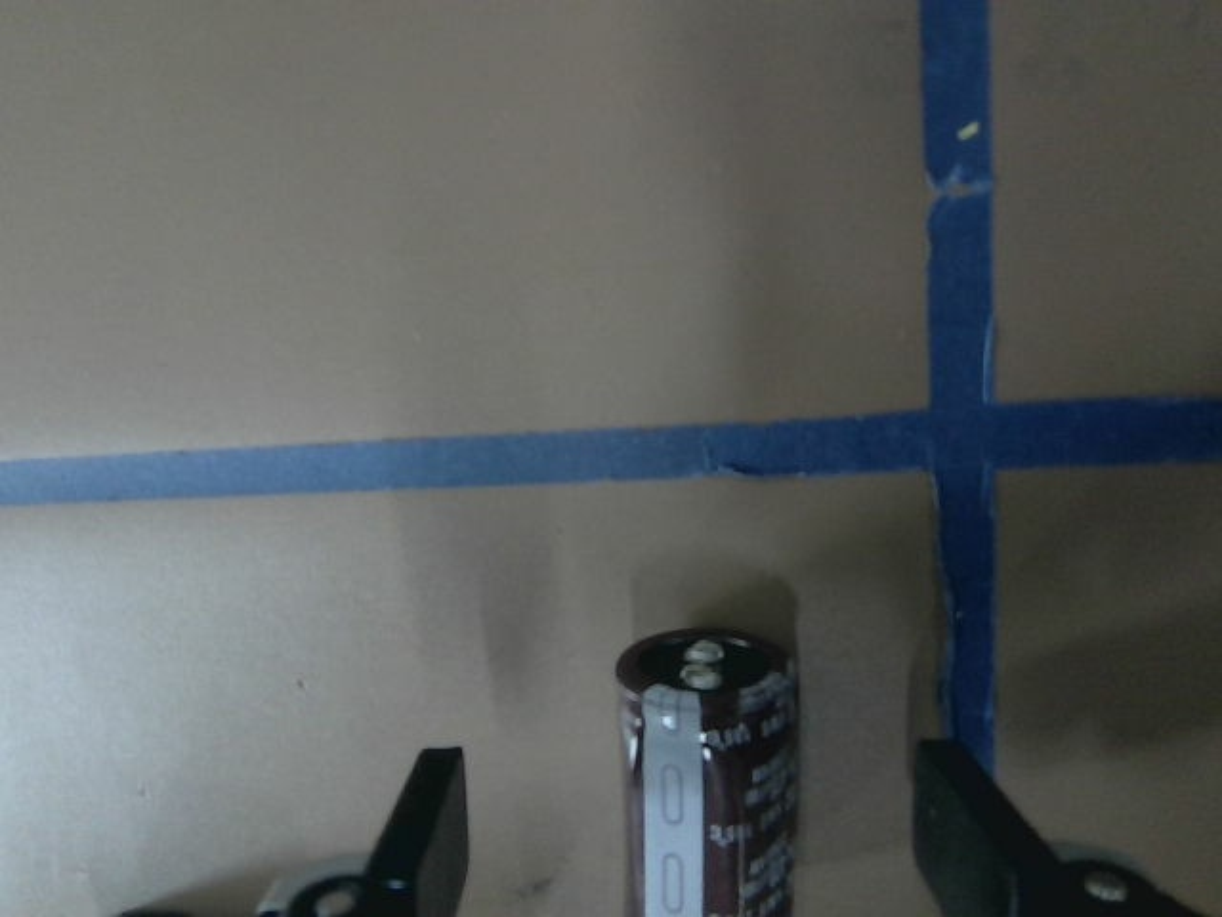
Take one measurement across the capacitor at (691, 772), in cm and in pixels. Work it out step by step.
Actual span: about 2.8 cm
Opposite edges: (627, 772), (797, 772)
Apparent span = 797 - 627 = 170 px
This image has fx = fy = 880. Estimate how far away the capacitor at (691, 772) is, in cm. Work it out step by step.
Distance from the camera = focal length * actual span / apparent span = 880 * 2.8 / 170 = 14.5 cm
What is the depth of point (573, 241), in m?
0.153
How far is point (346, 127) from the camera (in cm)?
15.8
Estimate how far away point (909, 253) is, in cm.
14.2
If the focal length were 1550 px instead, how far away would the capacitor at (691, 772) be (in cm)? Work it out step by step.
Distance from the camera = focal length * actual span / apparent span = 1550 * 2.8 / 170 = 25.5 cm
